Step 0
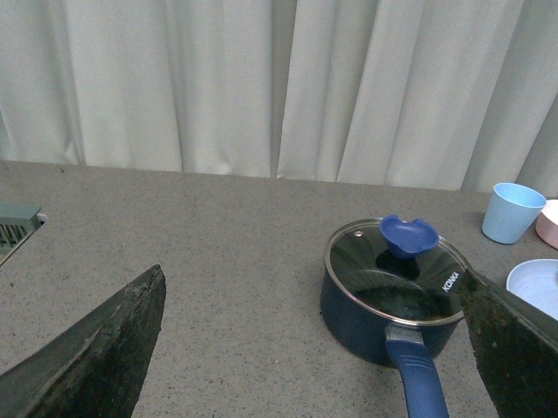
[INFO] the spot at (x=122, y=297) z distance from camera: 8.1cm.
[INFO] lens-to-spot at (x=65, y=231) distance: 54.9cm.
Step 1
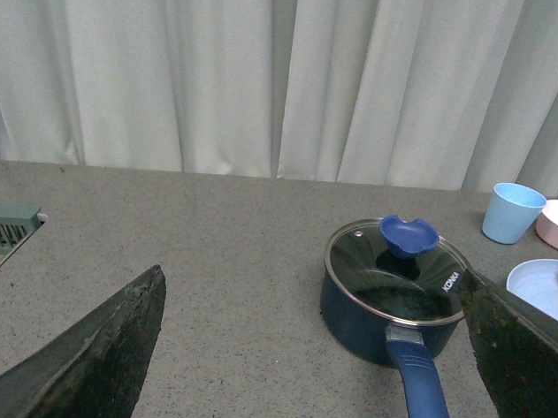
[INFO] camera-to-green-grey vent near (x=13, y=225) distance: 57.9cm.
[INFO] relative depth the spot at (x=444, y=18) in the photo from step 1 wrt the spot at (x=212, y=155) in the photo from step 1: -14.6cm.
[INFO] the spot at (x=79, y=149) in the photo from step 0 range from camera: 72.9cm.
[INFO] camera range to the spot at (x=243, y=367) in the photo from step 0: 37.1cm.
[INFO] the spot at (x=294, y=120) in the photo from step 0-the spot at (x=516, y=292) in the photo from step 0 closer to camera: The spot at (x=516, y=292) in the photo from step 0.
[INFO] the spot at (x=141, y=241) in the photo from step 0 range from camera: 53.5cm.
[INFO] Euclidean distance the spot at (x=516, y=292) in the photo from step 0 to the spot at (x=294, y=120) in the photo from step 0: 44.4cm.
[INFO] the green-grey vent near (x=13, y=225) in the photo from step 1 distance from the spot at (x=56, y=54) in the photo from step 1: 31.4cm.
